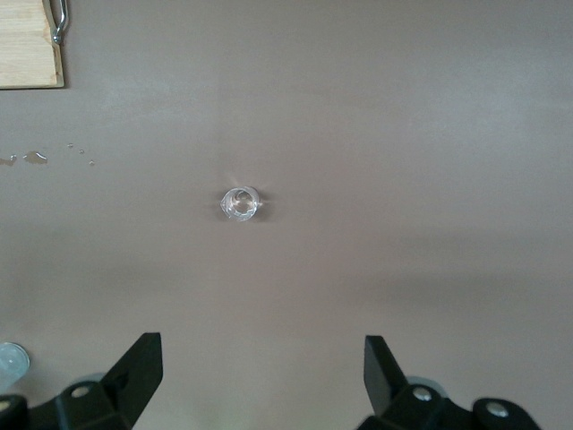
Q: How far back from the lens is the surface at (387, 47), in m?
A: 0.507 metres
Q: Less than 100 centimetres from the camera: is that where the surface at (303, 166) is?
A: yes
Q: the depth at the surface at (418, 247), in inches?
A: 22.2 inches
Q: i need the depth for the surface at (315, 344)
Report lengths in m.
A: 0.602 metres
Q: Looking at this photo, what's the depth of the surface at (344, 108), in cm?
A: 52.6 centimetres
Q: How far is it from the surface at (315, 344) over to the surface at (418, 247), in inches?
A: 9.5 inches
